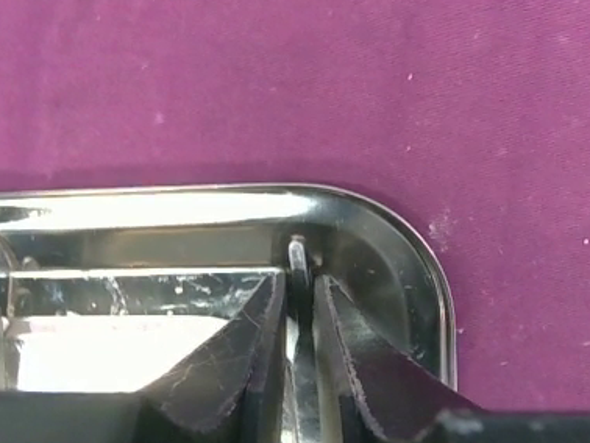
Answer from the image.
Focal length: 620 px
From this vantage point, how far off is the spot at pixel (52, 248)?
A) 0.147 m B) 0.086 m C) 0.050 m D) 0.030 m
A)
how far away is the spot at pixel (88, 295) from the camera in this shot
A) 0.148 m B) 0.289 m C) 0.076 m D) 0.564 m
A)
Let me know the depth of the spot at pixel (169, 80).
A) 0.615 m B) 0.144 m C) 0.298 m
B)
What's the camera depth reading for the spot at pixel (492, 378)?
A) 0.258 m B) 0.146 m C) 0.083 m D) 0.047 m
B)
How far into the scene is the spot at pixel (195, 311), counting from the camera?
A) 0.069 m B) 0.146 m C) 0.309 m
B)
